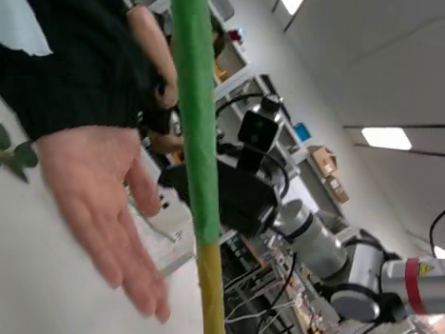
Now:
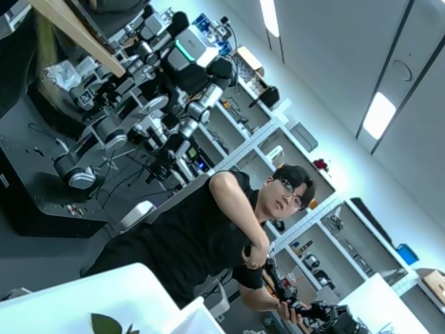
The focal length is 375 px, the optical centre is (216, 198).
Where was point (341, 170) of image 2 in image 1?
[254, 44]
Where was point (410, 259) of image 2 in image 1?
[304, 136]
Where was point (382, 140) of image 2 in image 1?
[296, 17]
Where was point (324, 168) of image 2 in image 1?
[238, 41]
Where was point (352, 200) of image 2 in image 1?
[260, 76]
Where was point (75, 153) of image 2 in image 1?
out of view
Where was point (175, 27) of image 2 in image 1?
out of view
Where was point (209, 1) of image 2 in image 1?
out of view
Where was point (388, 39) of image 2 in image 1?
out of view
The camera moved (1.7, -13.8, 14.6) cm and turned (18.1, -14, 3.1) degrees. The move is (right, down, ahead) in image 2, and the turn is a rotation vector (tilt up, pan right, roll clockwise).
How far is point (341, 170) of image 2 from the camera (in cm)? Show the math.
Same point in image 1: (254, 44)
Lens distortion: small
Without the rotation = (254, 44) rotated by (-18.1, 14, -3.1) degrees = (340, 162)
Parallax in y = 162 - 170 = -8 px, too small to triangulate
Estimated depth ≈ 542.8 cm
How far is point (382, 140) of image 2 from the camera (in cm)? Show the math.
Same point in image 1: (296, 17)
Lens distortion: small
Without the rotation = (296, 17) rotated by (-18.1, 14, -3.1) degrees = (379, 133)
Parallax in y = 133 - 140 = -7 px, too small to triangulate
Estimated depth ≈ 474.0 cm
